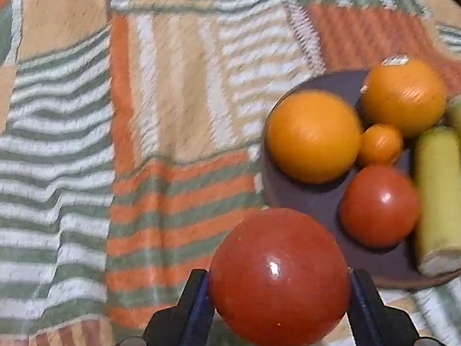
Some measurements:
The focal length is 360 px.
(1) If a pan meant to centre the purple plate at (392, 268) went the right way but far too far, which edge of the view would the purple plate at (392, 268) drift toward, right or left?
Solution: Left
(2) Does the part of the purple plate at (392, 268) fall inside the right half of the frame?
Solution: Yes
